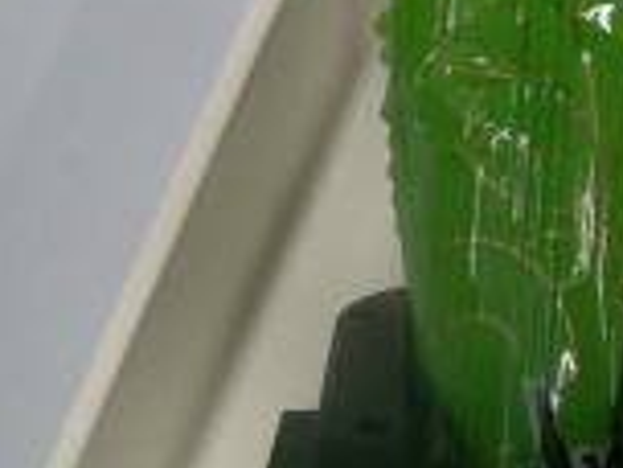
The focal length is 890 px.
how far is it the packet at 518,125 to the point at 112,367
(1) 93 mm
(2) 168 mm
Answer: 1
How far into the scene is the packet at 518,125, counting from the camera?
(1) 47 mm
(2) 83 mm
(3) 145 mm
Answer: 2
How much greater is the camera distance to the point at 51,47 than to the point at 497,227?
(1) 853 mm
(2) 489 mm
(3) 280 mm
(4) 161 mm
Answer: 4
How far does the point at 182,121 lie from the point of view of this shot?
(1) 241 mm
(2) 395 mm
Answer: 1
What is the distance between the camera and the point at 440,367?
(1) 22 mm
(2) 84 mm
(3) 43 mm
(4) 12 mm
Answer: 2
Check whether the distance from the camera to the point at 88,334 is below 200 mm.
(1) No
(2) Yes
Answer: 1
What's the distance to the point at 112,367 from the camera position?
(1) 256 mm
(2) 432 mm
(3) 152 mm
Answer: 3
